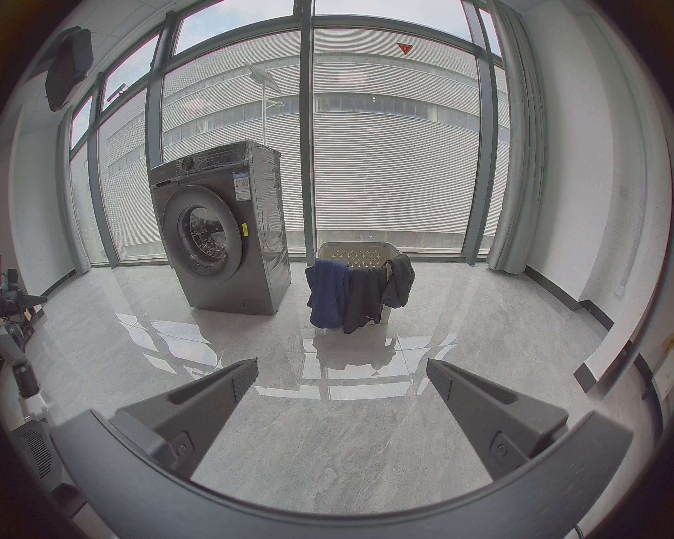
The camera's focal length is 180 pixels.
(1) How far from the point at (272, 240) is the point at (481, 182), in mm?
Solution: 1717
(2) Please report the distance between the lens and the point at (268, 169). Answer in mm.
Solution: 777
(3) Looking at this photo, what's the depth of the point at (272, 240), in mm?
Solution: 877
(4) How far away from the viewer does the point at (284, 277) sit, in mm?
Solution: 1098
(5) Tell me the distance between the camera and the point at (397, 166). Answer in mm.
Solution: 1283
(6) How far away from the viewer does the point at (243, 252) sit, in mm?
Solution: 761
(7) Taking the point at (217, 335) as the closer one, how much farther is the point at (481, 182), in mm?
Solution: 449
